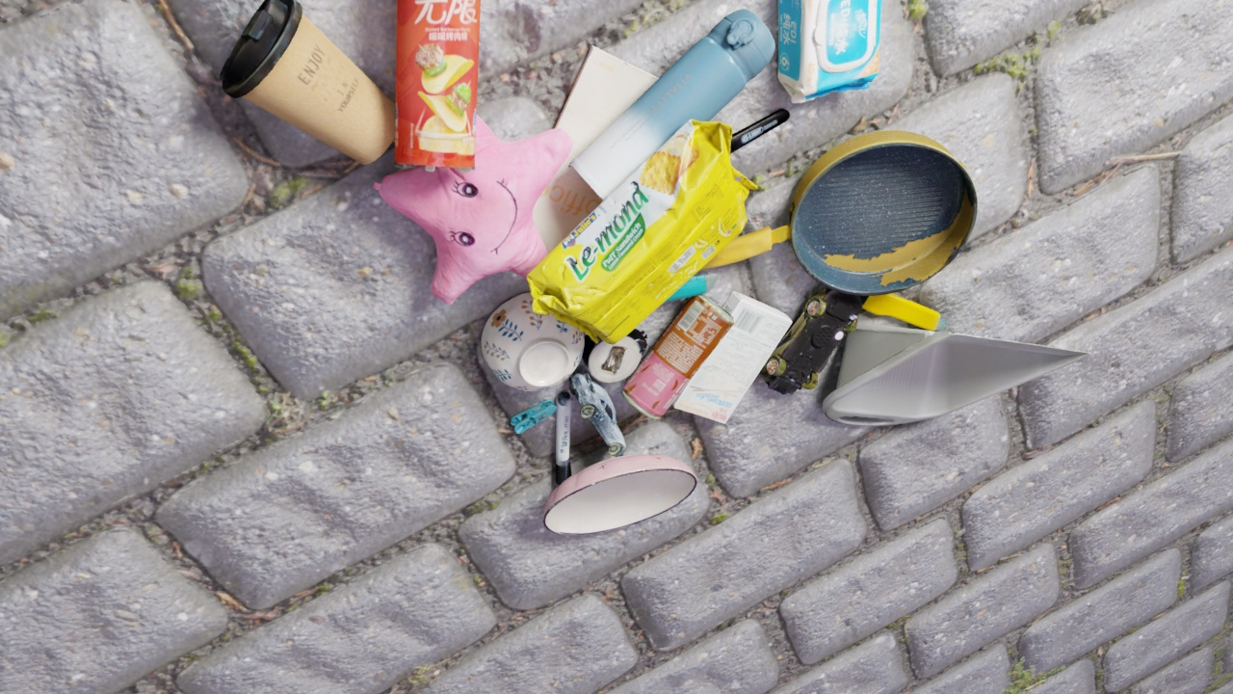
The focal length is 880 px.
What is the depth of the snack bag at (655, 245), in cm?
87.3
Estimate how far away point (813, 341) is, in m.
1.058
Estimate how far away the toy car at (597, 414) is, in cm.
102.6
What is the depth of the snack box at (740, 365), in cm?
106.3
